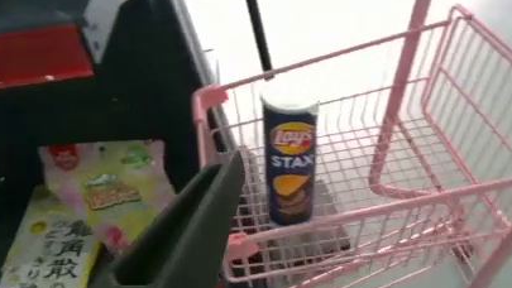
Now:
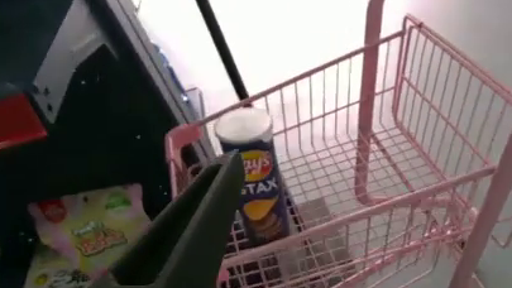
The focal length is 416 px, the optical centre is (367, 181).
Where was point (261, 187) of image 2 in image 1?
[296, 162]
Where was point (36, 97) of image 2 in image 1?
[85, 32]
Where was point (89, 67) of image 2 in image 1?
[119, 9]
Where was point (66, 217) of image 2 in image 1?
[77, 166]
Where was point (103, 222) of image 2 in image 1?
[117, 177]
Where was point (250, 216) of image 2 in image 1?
[279, 191]
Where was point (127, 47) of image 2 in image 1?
out of view
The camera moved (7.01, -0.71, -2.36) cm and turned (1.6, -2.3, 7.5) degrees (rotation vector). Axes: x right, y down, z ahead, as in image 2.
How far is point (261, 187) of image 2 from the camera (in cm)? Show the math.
Same point in image 1: (296, 162)
Lens distortion: small
With the camera's turn undone = (296, 162) rotated by (-1.6, 2.3, -7.5) degrees = (312, 182)
Shift in x = 312 - 261 = 51 px
Pixels from centre = 312 - 367 = -55 px
Depth = (focal length * move right - pixels from centre * move ahead) / shift = (416 * 7.01 - (-55) * (-2.36)) / 51 = (2916.16 - 129.8) / 51 = 2786.36 / 51 = 54.6 cm
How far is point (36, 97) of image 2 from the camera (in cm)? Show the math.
Same point in image 1: (85, 32)
Lens distortion: small
With the camera's turn undone = (85, 32) rotated by (-1.6, 2.3, -7.5) degrees = (95, 84)
Shift in x = 95 - 36 = 59 px
Pixels from centre = 95 - 367 = -272 px
Depth = (focal length * move right - pixels from centre * move ahead) / shift = (416 * 7.01 - (-272) * (-2.36)) / 59 = (2916.16 - 641.92) / 59 = 2274.24 / 59 = 38.5 cm
